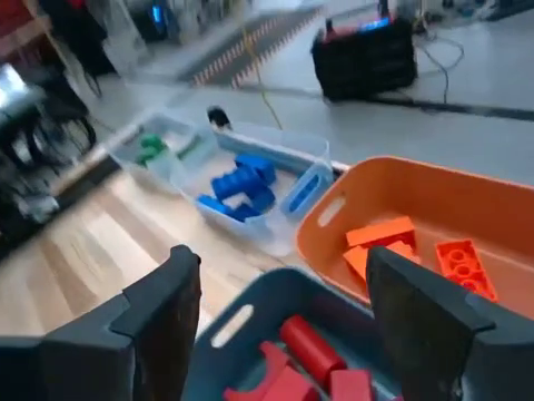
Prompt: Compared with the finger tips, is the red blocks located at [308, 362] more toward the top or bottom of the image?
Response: The red blocks located at [308, 362] is closer to the bottom edge than the finger tips.

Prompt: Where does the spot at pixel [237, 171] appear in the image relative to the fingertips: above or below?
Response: In the image, the spot at pixel [237, 171] is above the fingertips.

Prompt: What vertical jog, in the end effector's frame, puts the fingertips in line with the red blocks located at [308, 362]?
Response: You'd move 18.1 centimeters down.

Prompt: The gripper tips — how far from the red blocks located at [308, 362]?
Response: 23.7 centimeters, roughly.

